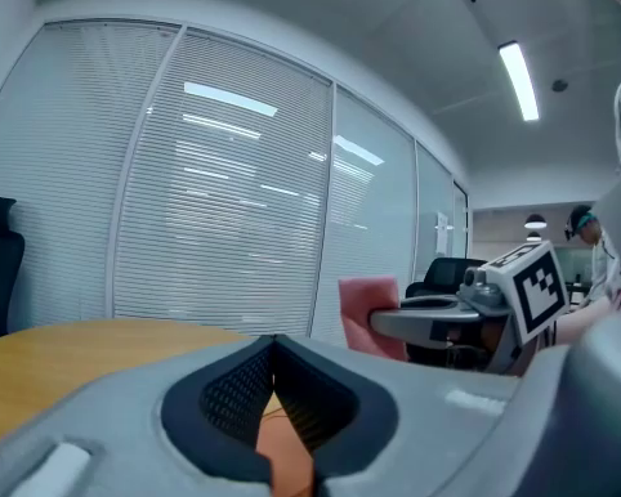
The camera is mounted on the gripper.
- What distance separates the surface at [273, 124] from the camera (cm)? Number only.
= 100.7
- Say which is nearer to the lens: the surface at [429, 169] or the surface at [380, 247].
= surface at [380, 247]
- What's the camera depth reading for the surface at [147, 310] (cm)? Number only.
= 69.5
- Relative to the camera, is the surface at [387, 128] nearer than the surface at [148, 120]?
= no
- Checking: how far is the surface at [248, 256] from my camera right now (cm)? Number only.
= 96.4
- I'd like to know the distance between the surface at [380, 247] and the surface at [148, 120]. In cm, please. Number only.
= 171.8
